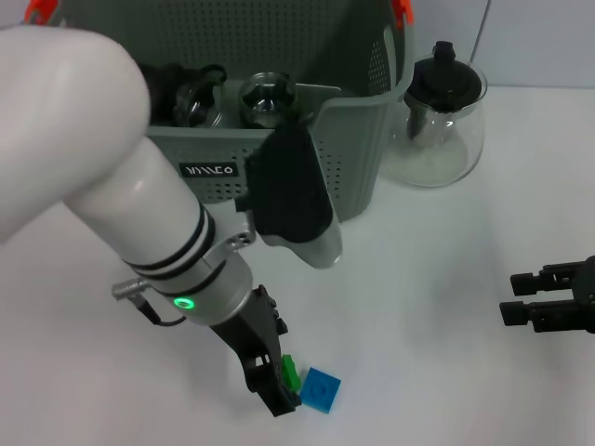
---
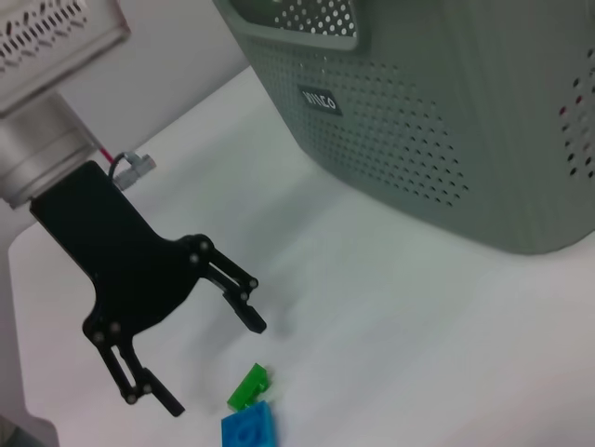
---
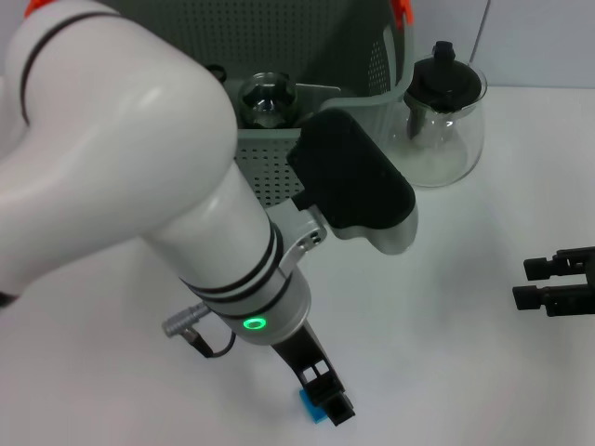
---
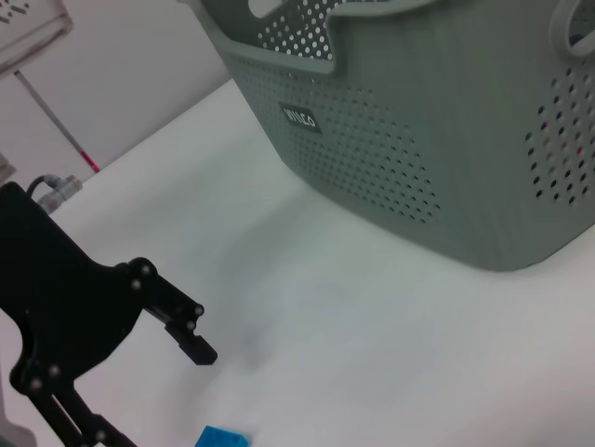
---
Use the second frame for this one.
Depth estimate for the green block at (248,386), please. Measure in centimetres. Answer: About 37.2 cm.
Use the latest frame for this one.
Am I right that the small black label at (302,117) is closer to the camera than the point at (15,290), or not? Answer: No.
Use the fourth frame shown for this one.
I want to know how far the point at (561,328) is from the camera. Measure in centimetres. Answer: About 32.8 cm.
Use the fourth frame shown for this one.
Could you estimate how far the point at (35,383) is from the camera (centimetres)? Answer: About 27.7 cm.
